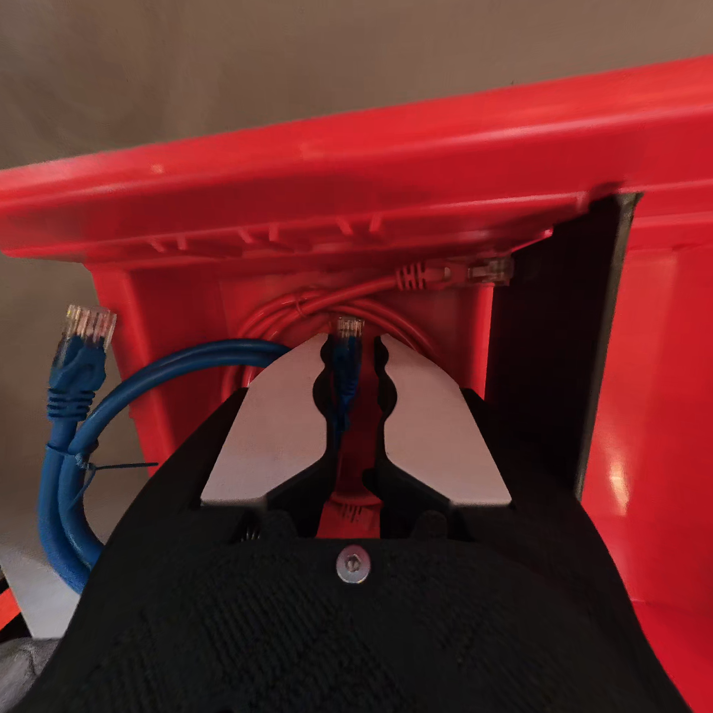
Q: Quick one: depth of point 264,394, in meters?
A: 0.092
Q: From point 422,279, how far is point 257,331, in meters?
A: 0.082
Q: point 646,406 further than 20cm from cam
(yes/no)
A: No
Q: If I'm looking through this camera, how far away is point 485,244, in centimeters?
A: 8.9
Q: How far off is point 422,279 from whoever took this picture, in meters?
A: 0.107
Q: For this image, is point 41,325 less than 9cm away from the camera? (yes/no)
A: No
